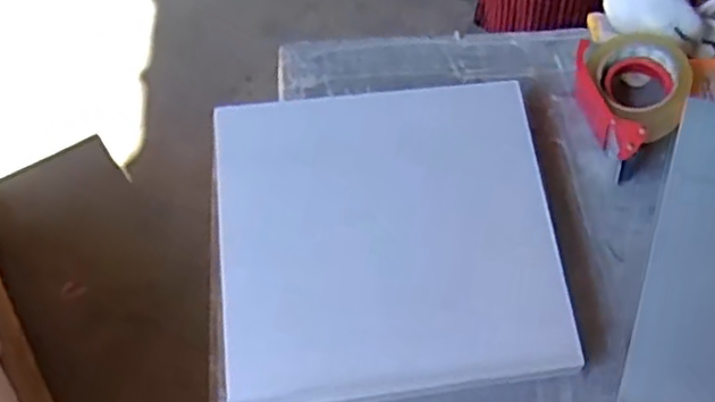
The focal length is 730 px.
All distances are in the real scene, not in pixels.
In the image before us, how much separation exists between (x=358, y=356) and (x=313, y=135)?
0.730 feet

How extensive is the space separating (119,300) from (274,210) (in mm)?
794

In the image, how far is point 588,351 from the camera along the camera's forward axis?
65.8 centimetres

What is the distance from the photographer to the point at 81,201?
1504mm

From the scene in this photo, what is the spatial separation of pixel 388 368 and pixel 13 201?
1.035 m

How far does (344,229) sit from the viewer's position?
69.5 centimetres

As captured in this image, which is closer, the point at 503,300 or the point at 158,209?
the point at 503,300

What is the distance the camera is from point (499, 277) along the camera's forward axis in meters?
0.677

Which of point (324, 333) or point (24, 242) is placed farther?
point (24, 242)

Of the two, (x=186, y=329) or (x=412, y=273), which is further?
(x=186, y=329)

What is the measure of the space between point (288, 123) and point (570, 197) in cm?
29.6

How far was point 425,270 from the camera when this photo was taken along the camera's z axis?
684 mm

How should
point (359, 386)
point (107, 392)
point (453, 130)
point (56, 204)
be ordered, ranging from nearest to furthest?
point (359, 386) → point (453, 130) → point (107, 392) → point (56, 204)

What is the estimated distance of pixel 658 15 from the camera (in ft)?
2.603

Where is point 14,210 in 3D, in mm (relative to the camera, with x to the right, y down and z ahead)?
(-610, 21, 1424)

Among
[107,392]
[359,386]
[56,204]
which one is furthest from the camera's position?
[56,204]

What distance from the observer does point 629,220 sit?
73.0 cm

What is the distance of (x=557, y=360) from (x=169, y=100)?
3.871 feet

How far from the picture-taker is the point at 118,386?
4.271ft

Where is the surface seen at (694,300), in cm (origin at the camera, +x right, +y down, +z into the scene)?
(32.6, 9.5, 67.3)

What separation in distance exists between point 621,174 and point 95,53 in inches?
56.84

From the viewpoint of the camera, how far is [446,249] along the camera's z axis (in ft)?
2.274

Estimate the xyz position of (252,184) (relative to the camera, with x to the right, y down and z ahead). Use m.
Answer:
(-0.096, -0.014, 0.707)
